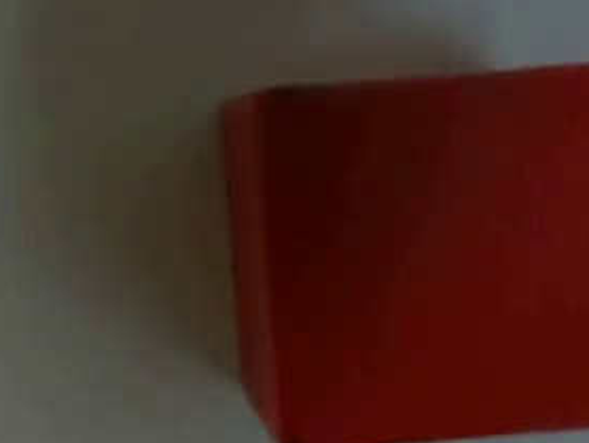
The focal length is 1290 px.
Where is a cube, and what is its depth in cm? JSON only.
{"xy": [433, 261], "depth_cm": 17.6}
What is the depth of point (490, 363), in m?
0.18
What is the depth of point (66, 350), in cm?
22.5
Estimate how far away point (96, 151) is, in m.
0.22
